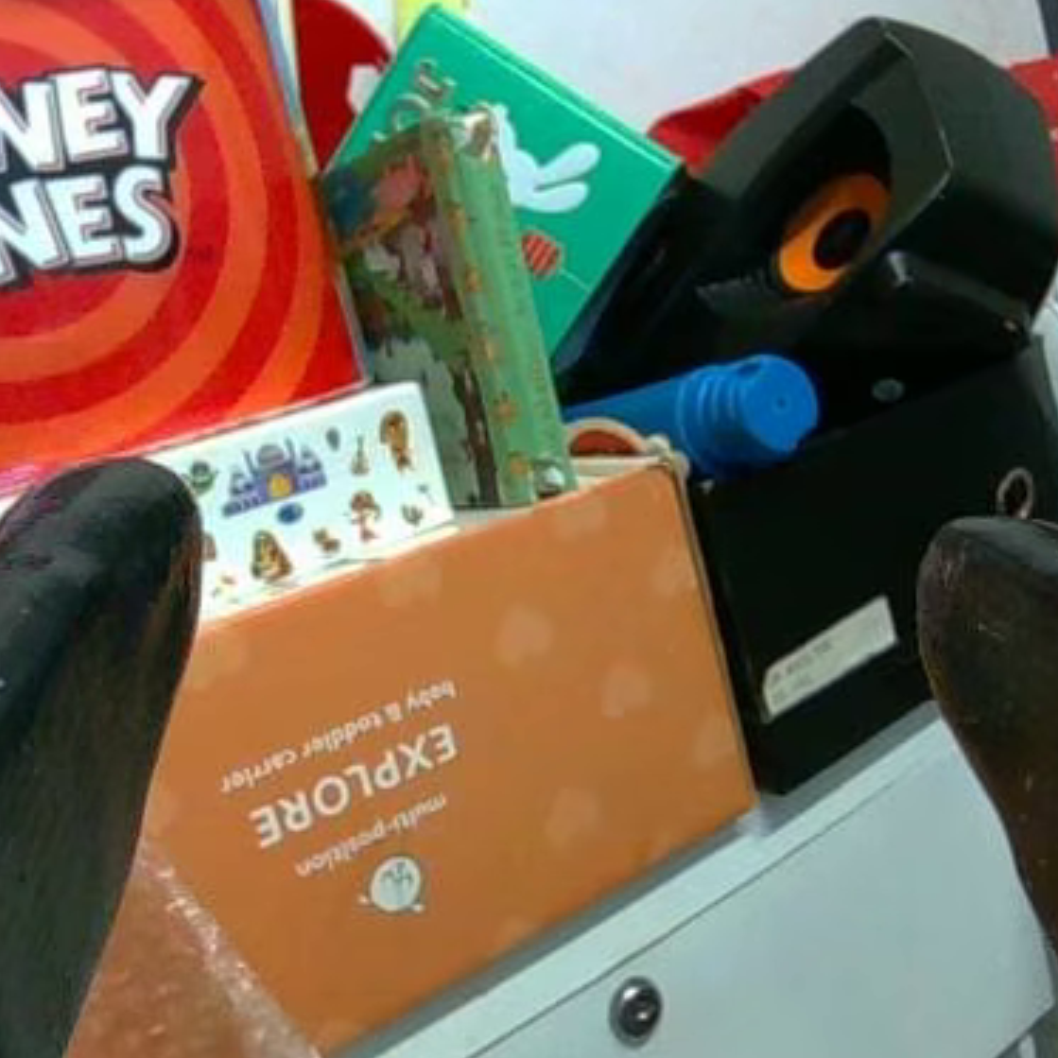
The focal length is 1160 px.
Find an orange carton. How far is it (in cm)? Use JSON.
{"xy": [421, 755], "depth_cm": 35.8}
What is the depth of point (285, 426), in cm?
37.9
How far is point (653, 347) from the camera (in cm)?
51.7
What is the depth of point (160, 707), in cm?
9.4
